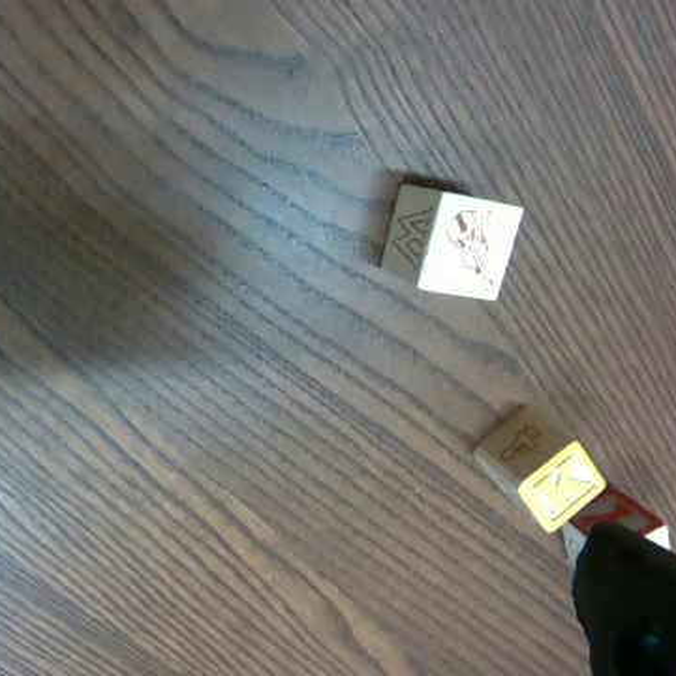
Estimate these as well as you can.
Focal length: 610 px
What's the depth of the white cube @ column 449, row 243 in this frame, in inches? 7.4 in.
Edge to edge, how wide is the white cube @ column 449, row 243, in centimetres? 3.8 cm.
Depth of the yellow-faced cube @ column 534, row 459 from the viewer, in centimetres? 22.8 cm.
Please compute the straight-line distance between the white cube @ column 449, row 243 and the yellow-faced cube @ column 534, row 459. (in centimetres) 9.7 cm.
